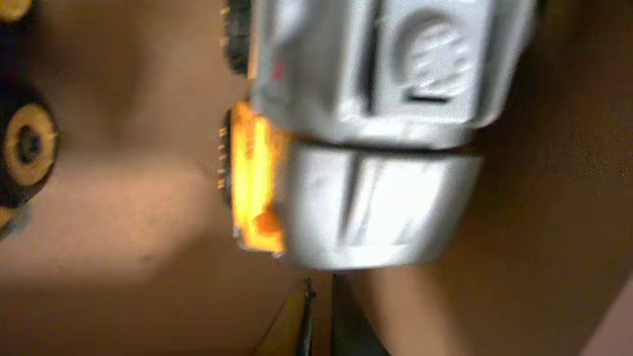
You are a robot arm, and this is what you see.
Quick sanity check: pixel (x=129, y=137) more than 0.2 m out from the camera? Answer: no
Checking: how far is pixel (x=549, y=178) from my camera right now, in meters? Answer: 0.071 m, roughly.
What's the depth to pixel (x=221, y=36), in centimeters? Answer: I'd estimate 10.4 cm.
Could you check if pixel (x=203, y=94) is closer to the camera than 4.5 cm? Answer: no
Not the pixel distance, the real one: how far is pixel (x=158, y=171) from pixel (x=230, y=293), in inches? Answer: Close to 2.5 in.
